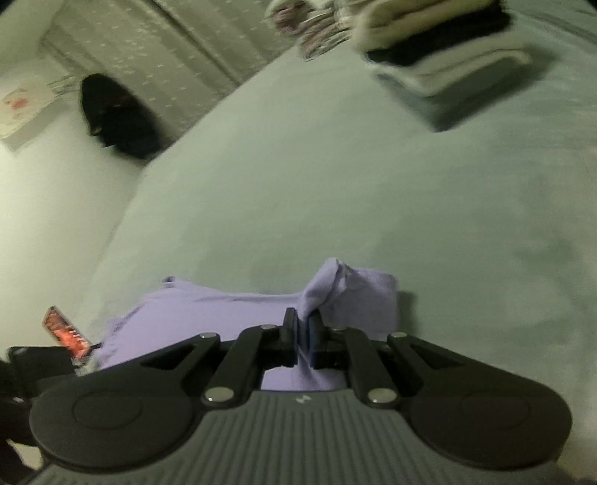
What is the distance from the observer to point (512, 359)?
132 mm

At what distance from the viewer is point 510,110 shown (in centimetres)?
21.6

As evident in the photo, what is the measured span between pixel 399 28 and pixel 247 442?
32.1cm

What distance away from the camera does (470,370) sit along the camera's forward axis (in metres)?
0.062

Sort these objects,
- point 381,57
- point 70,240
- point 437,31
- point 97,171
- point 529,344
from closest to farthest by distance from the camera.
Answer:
point 529,344 < point 437,31 < point 381,57 < point 70,240 < point 97,171

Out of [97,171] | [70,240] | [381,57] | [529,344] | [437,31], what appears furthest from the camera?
[97,171]

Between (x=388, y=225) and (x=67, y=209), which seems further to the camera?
(x=67, y=209)

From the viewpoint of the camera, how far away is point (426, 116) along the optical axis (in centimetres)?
26.7

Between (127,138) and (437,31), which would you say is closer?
(437,31)

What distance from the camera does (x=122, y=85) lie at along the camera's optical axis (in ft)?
6.236

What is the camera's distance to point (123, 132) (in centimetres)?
203.5

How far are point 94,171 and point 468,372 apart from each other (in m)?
2.784

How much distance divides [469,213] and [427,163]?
0.081 m

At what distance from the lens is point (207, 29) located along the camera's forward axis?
5.498 feet

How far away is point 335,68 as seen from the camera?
24.15 inches

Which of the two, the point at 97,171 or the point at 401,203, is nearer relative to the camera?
the point at 401,203

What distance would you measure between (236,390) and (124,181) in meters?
2.789

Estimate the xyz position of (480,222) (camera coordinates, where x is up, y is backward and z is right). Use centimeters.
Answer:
(2.1, -19.7, 14.7)

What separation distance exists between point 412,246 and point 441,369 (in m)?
0.179

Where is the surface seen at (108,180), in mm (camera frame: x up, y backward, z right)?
(616, -2041, -1774)

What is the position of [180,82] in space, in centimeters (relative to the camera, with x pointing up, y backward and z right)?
(150.4, -203.2, -111.9)

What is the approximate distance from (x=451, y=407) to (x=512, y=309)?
0.494ft

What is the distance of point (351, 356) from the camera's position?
0.079 m
